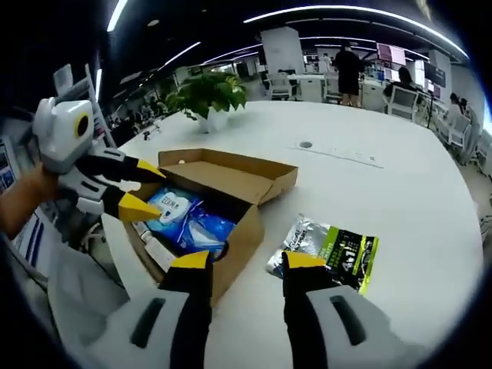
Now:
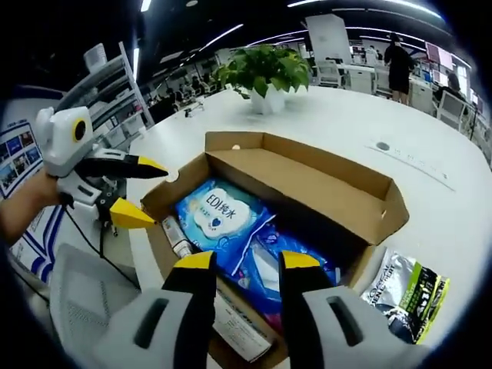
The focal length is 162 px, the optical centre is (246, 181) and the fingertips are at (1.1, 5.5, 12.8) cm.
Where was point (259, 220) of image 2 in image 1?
[192, 205]
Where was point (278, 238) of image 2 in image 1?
[205, 215]
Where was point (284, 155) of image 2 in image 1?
[217, 163]
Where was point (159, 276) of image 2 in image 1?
[138, 263]
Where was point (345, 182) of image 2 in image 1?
[256, 175]
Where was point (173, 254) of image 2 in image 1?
[140, 241]
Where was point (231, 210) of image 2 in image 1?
[177, 204]
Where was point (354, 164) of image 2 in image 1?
[266, 162]
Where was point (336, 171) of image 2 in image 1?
[252, 168]
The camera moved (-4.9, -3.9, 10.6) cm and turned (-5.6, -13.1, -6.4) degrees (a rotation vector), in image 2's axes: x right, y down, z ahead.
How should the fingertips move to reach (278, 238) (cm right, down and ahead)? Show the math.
In image 1: (205, 215)
Lens distortion: small
Without the rotation = (205, 215) rotated by (5.6, 13.1, 6.4) degrees = (241, 195)
Parallax in y = 195 - 238 = -43 px
Pixels from centre = 195 - 181 = 14 px
Depth = (focal length × move down - pixels from centre × move ahead) / parallax = (162 × (-3.9) - 14 × 10.6) / (-43) = (-631.8 - 148.4) / (-43) = -780.2 / (-43) = 18.1 cm
Right of the camera ≈ 3.8 cm
Down from the camera ≈ 6.8 cm
From the fingertips = (right, down, depth) - fingertips = (3.8, 6.8, 18.1) - (1.1, 5.5, 12.8) = (2.7, 1.3, 5.3) cm
Between the fingers? no
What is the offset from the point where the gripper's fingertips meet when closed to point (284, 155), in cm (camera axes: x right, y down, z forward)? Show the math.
In image 1: (217, 163)
Lens distortion: small
Without the rotation = (217, 163) rotated by (5.6, 13.1, 6.4) degrees = (257, 146)
Parallax in x = 257 - 284 = -27 px
Pixels from centre = 257 - 246 = 11 px
Depth = (focal length × move right - pixels from centre × move ahead) / parallax = (162 × (-4.9) - 11 × 10.6) / (-27) = (-793.8 - 116.6) / (-27) = -910.4 / (-27) = 33.7 cm
Right of the camera ≈ 8.2 cm
Down from the camera ≈ -5.6 cm
From the fingertips = (right, down, depth) - fingertips = (8.2, -5.6, 33.7) - (1.1, 5.5, 12.8) = (7.1, -11.1, 20.9) cm
Between the fingers? no
